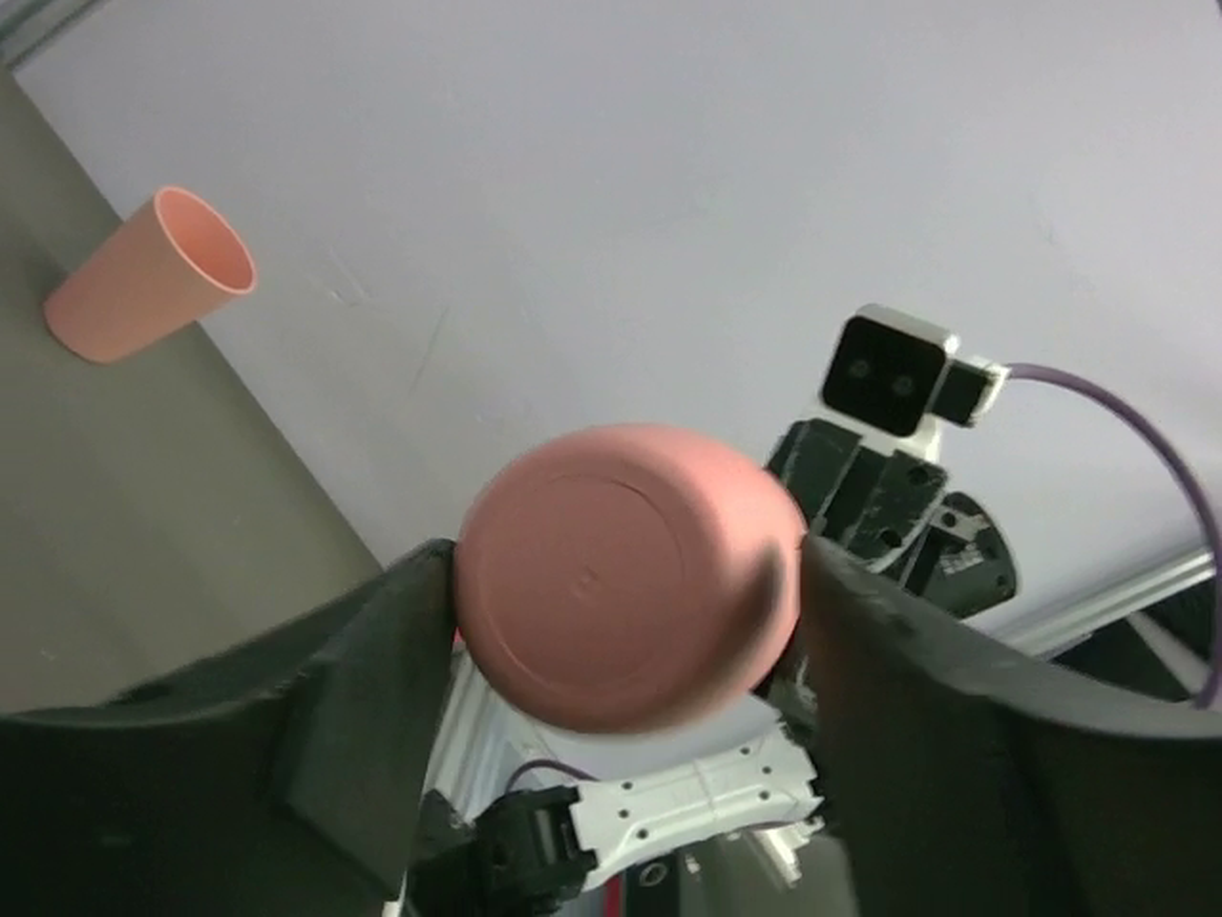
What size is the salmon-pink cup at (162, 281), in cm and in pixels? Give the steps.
Physical size ≈ 14.6 cm
Edges: (86, 358), (225, 219)
Size in the image = √((225 − 86)² + (358 − 219)²) = 197 px
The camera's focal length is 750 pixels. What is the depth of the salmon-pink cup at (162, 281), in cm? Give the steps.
Distance = focal length × physical size ÷ size in the image = 750 × 14.6 ÷ 197 = 55.6 cm
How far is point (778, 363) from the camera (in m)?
0.73
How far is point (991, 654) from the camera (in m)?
0.09
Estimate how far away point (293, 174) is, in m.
0.69
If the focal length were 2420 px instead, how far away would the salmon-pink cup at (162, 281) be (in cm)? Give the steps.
Distance = focal length × physical size ÷ size in the image = 2420 × 14.6 ÷ 197 = 179.4 cm
